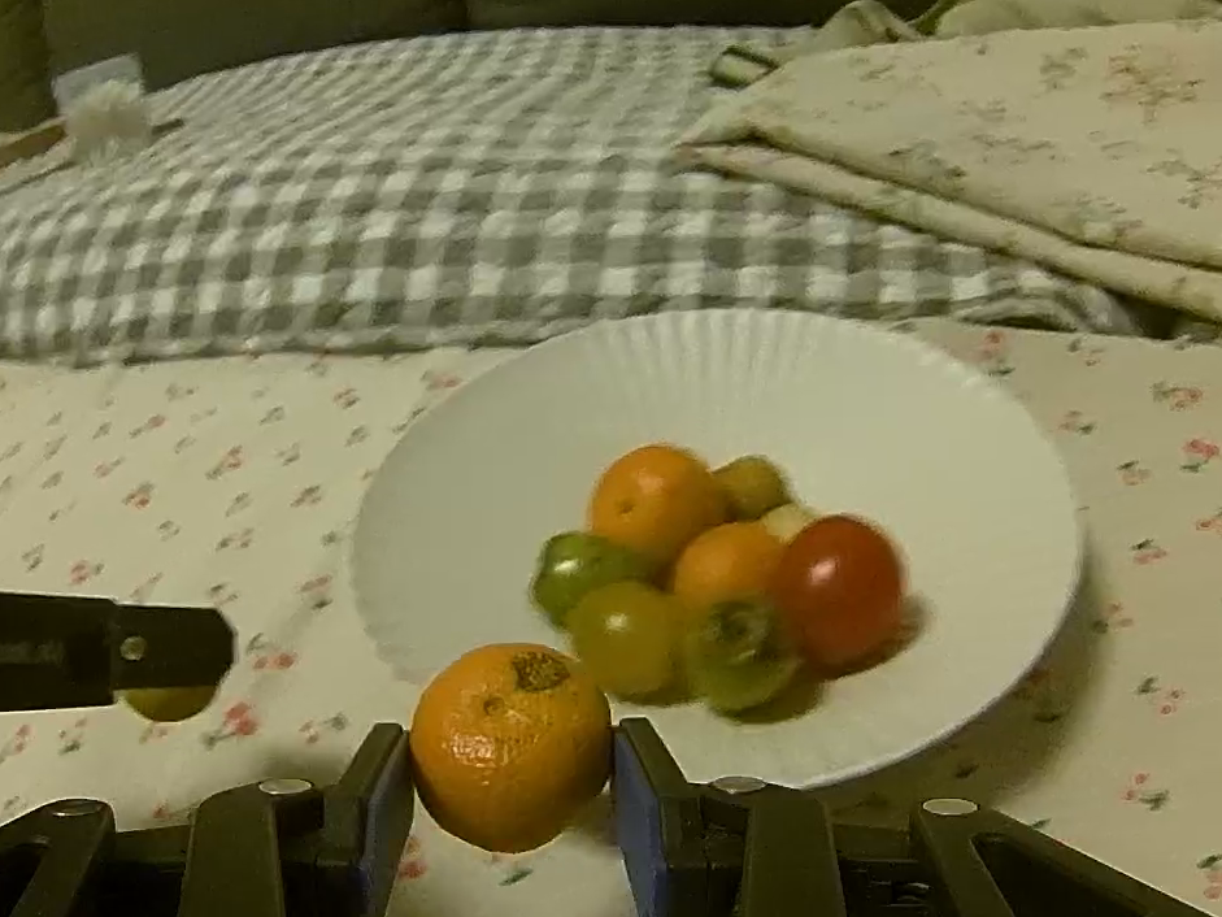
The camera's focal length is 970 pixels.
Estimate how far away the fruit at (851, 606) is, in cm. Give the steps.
Physical size ≈ 3.6 cm
Opposite edges: (806, 527), (877, 650)
Size in the image = √((877 − 806)² + (650 − 527)²) = 142 px
Depth = focal length × physical size ÷ size in the image = 970 × 3.6 ÷ 142 = 24.6 cm
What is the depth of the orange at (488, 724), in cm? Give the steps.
Physical size ≈ 2.7 cm
Opposite edges: (439, 675), (576, 812)
Size in the image = √((576 − 439)² + (812 − 675)²) = 194 px
Depth = focal length × physical size ÷ size in the image = 970 × 2.7 ÷ 194 = 13.5 cm
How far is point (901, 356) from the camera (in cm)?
31.6
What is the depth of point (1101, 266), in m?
0.35
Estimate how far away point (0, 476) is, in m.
0.45
